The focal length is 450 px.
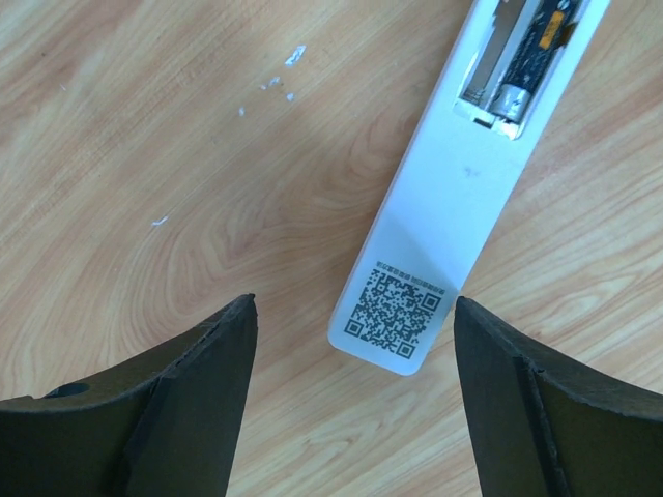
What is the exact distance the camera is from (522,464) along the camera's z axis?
0.282ft

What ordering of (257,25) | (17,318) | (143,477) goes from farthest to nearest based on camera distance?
(17,318) → (257,25) → (143,477)

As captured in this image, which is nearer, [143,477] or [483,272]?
[143,477]

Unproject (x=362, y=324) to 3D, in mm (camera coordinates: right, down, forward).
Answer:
(11, 26, 153)

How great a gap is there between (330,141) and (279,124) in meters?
0.019

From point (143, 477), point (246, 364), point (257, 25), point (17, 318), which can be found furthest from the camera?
point (17, 318)

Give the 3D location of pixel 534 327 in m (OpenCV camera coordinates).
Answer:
(0.079, 0.031, 0.169)

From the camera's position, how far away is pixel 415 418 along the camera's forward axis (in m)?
0.183

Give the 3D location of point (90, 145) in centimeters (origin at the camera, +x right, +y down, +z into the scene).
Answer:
(-8.9, -3.8, 17.0)

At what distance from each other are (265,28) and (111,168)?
0.077 metres

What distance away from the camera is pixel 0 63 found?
16.7 centimetres

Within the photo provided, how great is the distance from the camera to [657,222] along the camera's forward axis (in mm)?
155

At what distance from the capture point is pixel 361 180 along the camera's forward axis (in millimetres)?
163

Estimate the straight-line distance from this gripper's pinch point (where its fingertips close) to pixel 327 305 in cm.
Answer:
2.8

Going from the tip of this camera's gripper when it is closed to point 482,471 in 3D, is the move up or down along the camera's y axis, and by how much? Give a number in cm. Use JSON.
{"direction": "down", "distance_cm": 4.0}

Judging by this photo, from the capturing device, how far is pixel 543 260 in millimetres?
163

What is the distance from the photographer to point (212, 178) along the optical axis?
168 millimetres

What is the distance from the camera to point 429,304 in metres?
0.149

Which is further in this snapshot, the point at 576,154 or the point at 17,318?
the point at 17,318

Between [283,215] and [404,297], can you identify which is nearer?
[404,297]

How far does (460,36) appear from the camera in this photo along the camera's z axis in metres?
0.134

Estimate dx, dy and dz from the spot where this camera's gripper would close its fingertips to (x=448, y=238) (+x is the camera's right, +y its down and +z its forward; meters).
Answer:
(0.030, -0.022, -0.005)

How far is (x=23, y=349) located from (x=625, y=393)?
0.216 metres

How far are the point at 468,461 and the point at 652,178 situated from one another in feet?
0.435

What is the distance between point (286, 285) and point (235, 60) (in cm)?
8.3

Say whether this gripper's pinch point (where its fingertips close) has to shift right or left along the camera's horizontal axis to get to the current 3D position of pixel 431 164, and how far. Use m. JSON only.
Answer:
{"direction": "right", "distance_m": 0.024}

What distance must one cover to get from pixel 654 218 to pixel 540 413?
0.388 ft
